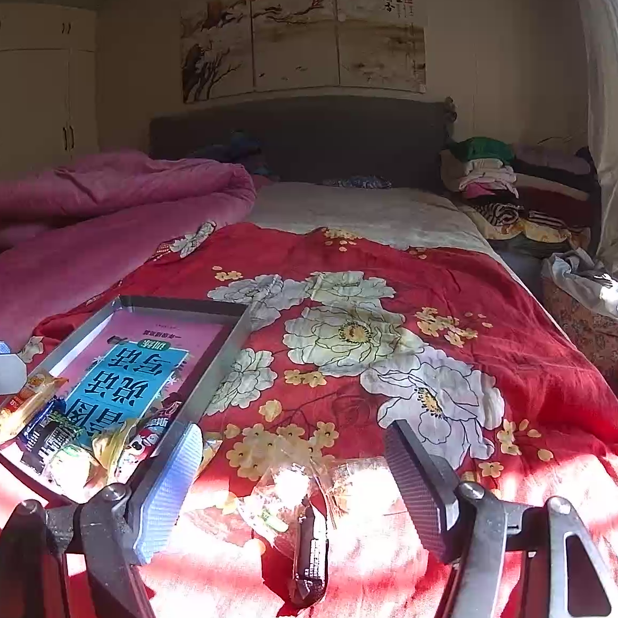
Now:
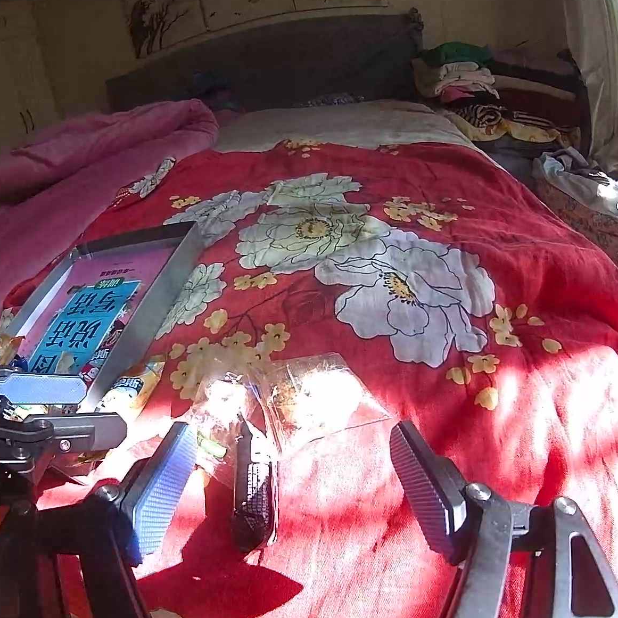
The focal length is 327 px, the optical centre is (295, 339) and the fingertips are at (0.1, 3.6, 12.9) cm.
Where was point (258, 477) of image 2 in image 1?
[319, 550]
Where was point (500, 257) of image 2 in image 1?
[512, 380]
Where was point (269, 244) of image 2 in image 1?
[314, 342]
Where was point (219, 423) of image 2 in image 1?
[285, 505]
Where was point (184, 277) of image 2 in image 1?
[233, 358]
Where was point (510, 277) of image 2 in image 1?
[518, 397]
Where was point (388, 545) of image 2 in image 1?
[416, 603]
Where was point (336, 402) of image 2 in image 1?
[377, 494]
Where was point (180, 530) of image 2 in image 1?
[236, 589]
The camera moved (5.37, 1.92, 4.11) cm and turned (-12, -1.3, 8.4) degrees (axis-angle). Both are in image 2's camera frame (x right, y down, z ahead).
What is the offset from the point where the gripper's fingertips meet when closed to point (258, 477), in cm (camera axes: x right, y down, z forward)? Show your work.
In image 1: (319, 550)
Lens distortion: too large to triangulate
Depth by eye ~ 15.2 cm
Right of the camera ~ -1.8 cm
Down from the camera ~ 6.9 cm
From the fingertips = (right, down, depth) - fingertips = (-1.8, 6.9, 15.2) - (0.1, 3.6, 12.9) = (-1.9, 3.3, 2.3) cm
Would closing now pinch that exact spot? no
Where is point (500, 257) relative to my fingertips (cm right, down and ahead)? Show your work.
In image 1: (512, 380)
Lens distortion: too large to triangulate
Depth by eye ~ 23.0 cm
Right of the camera ~ 17.2 cm
Down from the camera ~ -6.9 cm
From the fingertips = (right, down, depth) - fingertips = (17.2, -6.9, 23.0) - (0.1, 3.6, 12.9) = (17.1, -10.5, 10.1) cm
Would closing now pinch that exact spot? no
